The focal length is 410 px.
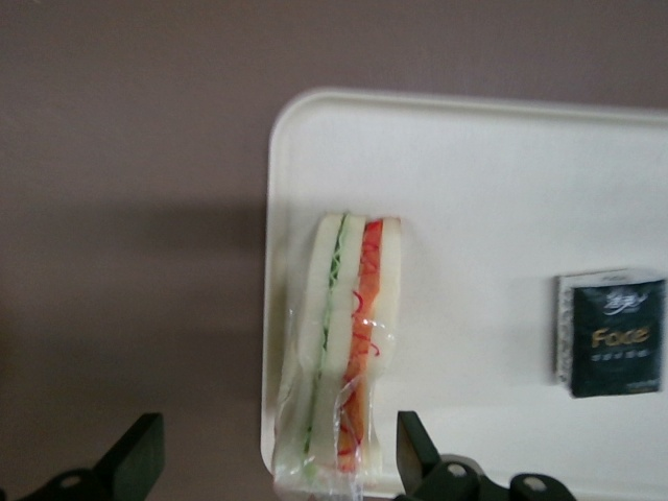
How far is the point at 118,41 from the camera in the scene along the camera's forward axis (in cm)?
23.9

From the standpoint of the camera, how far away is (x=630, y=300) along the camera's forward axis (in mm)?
240

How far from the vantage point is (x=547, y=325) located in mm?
264

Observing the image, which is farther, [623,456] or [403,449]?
[623,456]

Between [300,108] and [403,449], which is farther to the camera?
[300,108]

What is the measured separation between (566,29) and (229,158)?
0.210 m

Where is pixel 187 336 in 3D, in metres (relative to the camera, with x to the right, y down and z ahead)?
(-0.102, 0.055, 0.276)

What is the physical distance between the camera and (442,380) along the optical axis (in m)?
0.274

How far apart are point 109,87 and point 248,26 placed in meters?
0.093

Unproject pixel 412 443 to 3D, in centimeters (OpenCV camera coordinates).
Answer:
(2.3, 5.6, 12.1)

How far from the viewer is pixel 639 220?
0.249 m

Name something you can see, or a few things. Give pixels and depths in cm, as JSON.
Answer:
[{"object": "sandwich", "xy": [340, 350], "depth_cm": 19.7}, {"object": "tray", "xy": [501, 188], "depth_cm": 24.8}]

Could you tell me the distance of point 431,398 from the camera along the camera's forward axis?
0.277 m

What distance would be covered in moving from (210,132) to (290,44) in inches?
2.78

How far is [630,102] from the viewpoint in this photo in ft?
0.774

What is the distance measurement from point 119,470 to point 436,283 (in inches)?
7.86

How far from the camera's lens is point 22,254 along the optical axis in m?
0.267

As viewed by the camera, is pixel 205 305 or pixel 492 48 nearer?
pixel 492 48
